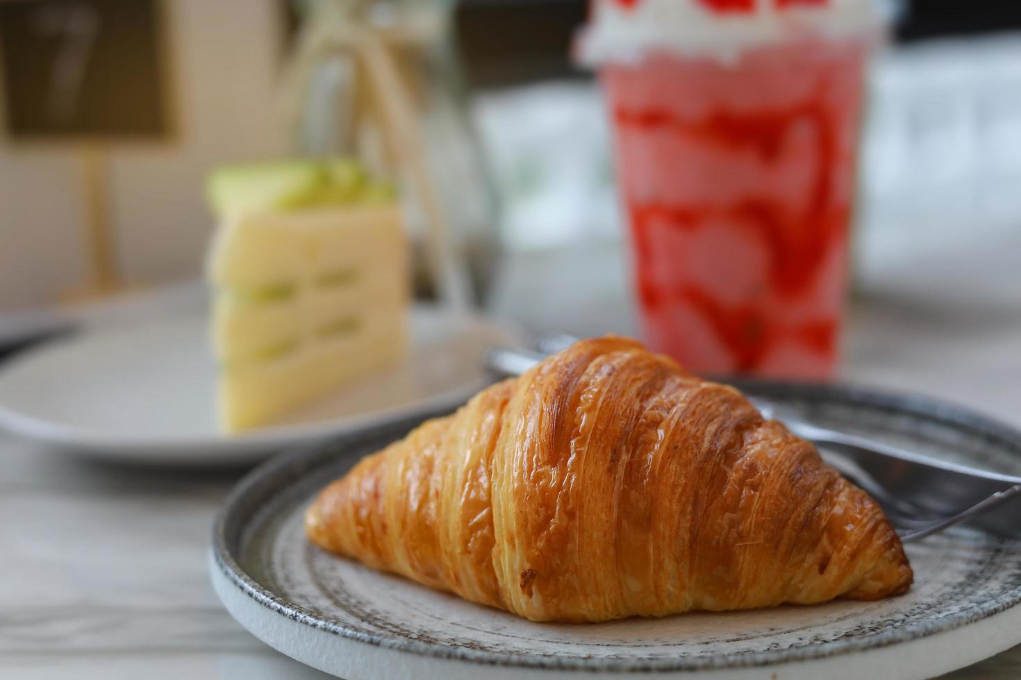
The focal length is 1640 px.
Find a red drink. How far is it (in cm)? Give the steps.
Pixel: (740, 202)
Edge pixels: (737, 58), (746, 370)
Apparent size = √((746 − 737)² + (370 − 58)²) = 312 px
True size ≈ 10.2 cm
Depth = focal length × true size ÷ apparent size = 1640 × 10.2 ÷ 312 = 53.6 cm
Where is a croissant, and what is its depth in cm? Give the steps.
Pixel: (612, 499)
Edge pixels: (334, 483), (890, 524)
Apparent size = √((890 − 334)² + (524 − 483)²) = 558 px
True size ≈ 13.3 cm
Depth = focal length × true size ÷ apparent size = 1640 × 13.3 ÷ 558 = 39.1 cm
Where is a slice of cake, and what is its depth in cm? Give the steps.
Pixel: (302, 286)
Edge pixels: (276, 418), (327, 163)
Apparent size = √((327 − 276)² + (418 − 163)²) = 260 px
True size ≈ 9.8 cm
Depth = focal length × true size ÷ apparent size = 1640 × 9.8 ÷ 260 = 61.8 cm
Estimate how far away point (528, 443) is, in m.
0.394
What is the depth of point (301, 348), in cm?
61.5
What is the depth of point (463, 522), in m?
0.398
